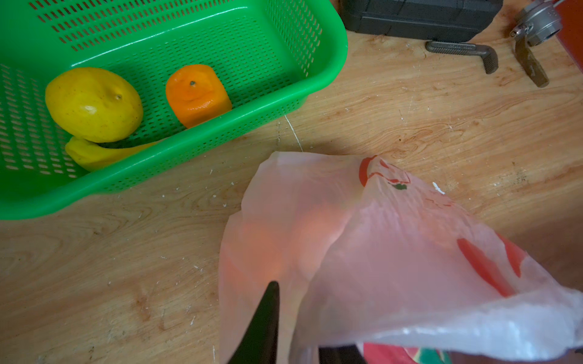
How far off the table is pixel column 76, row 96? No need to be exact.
~8cm

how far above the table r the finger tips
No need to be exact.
~17cm

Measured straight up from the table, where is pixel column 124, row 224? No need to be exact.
~0cm

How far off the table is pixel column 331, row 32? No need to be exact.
~9cm

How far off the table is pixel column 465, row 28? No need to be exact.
~4cm

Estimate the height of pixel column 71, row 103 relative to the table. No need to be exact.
~8cm

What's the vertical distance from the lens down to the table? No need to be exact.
~27cm

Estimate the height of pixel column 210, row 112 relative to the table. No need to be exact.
~5cm

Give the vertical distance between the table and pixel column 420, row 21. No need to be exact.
~4cm

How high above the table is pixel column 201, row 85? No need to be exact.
~5cm

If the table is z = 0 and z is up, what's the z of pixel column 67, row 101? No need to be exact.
~8cm

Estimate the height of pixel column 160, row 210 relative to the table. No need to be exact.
~0cm

